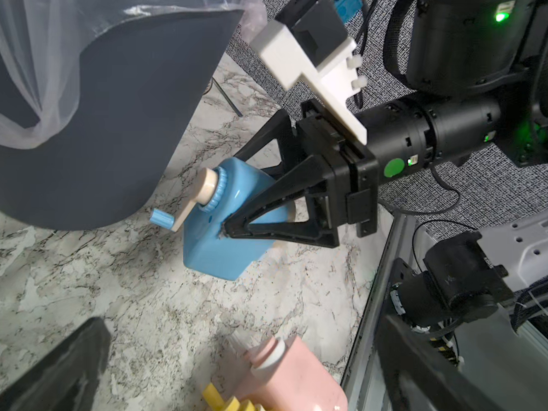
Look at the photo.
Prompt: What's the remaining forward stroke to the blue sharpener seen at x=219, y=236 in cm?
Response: 9.4 centimetres.

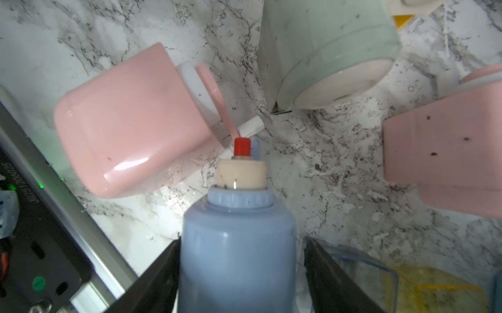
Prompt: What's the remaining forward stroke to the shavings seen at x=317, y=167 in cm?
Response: 7.1 centimetres.

